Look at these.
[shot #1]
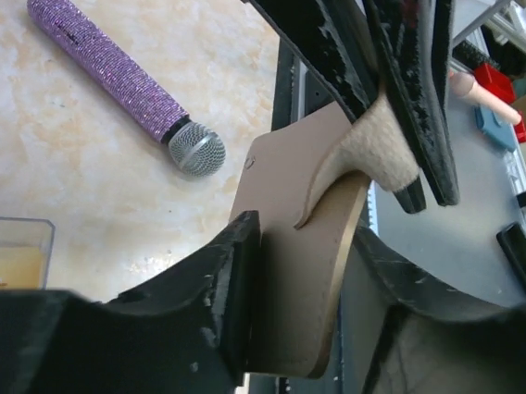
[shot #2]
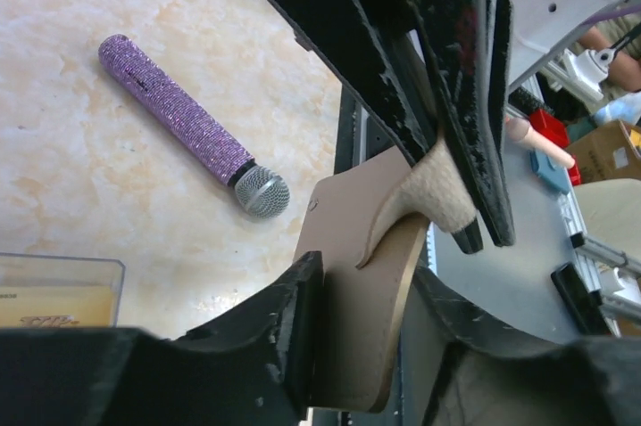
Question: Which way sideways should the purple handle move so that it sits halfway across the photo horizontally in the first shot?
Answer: Right.

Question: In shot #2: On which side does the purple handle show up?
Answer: Left.

